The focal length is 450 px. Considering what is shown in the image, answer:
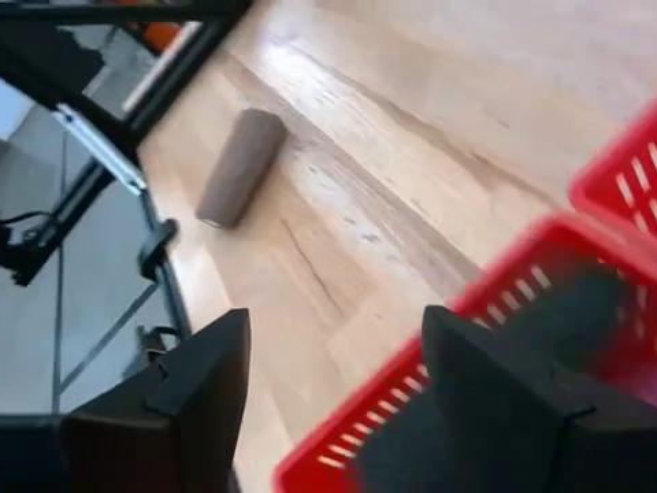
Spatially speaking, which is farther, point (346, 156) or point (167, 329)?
point (167, 329)

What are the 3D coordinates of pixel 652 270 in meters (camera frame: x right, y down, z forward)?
(0.092, 0.007, 0.133)

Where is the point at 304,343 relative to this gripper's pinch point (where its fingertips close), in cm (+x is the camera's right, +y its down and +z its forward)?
(-1.7, 4.1, 16.5)

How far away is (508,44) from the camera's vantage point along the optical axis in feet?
0.929

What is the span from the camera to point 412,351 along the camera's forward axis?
170mm

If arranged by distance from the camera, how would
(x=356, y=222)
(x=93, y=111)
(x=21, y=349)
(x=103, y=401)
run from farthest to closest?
(x=21, y=349), (x=93, y=111), (x=356, y=222), (x=103, y=401)

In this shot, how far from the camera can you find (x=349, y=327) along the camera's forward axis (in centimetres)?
25.9

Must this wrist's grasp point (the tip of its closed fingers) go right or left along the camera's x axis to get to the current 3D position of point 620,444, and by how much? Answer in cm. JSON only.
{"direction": "right", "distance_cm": 3.1}

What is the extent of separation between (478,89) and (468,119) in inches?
0.89

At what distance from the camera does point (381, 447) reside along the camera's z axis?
17.4 centimetres

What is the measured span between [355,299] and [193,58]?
0.465 metres

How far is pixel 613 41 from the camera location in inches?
9.49

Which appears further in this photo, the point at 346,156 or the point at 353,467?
the point at 346,156

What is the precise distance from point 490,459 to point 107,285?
8.421ft

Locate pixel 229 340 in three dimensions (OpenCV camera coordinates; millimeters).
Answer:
(-19, 18, 83)

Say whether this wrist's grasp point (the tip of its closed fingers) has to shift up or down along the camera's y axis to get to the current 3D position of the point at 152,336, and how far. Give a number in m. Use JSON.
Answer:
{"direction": "down", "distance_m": 0.050}

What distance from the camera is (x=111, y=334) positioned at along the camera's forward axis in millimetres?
2060

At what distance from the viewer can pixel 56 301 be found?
261.0cm

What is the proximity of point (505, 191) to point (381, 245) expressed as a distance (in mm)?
75

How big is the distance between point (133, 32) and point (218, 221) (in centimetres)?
253.7

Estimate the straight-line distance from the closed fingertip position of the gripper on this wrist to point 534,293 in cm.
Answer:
9.1

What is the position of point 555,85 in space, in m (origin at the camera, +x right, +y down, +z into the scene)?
(0.122, -0.088, 0.250)

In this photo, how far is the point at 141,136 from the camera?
60.2cm

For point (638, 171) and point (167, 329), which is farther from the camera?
point (167, 329)

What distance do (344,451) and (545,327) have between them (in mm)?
91

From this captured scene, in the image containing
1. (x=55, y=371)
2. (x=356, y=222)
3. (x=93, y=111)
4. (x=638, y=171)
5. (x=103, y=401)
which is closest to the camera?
(x=103, y=401)

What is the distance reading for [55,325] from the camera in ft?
8.137
